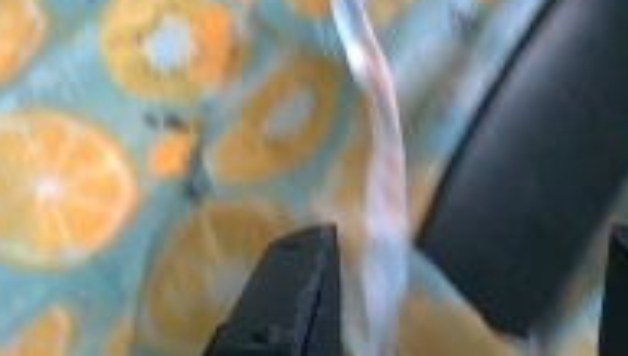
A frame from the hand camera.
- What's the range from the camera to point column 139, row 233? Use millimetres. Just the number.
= 219
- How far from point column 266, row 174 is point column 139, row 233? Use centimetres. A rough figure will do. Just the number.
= 4
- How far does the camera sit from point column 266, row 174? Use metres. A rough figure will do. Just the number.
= 0.21
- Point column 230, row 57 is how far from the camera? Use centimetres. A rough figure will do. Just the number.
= 25
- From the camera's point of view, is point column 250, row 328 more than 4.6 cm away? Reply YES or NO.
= YES
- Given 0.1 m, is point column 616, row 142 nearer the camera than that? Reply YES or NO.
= NO
